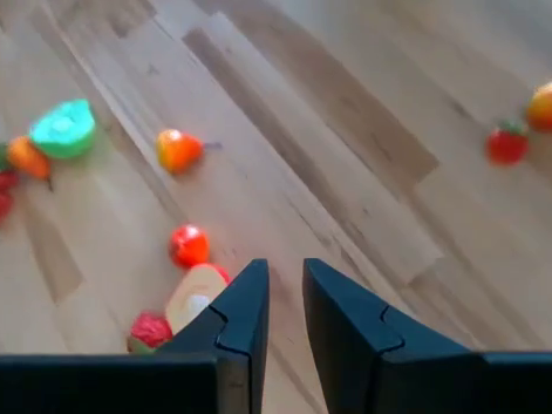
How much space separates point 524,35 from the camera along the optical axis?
30.2 cm

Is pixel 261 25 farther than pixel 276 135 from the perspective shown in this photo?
Yes

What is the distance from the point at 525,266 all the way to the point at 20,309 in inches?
14.58

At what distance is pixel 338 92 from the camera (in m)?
0.306

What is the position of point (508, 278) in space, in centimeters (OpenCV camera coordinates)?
(15.4, 4.8, 25.9)

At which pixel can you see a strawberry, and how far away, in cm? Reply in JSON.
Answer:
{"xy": [150, 331], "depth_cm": 24.7}

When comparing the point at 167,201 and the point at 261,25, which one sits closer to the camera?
the point at 167,201

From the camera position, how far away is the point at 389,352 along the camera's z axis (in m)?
0.059

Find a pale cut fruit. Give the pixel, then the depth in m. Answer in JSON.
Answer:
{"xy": [191, 296], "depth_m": 0.249}

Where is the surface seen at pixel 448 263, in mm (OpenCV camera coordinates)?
(117, 38, 265)

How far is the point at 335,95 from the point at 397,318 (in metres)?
0.260

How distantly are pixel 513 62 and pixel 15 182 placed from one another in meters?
0.414

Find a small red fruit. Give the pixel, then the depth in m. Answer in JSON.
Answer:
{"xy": [188, 244], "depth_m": 0.262}

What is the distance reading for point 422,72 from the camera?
11.93 inches

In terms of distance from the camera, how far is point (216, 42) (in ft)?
1.079

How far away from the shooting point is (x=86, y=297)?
283 millimetres

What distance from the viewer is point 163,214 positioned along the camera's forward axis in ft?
0.964

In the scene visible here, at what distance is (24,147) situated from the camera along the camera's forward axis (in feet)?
0.955

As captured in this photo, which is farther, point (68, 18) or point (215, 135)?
point (68, 18)

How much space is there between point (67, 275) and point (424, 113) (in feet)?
0.998
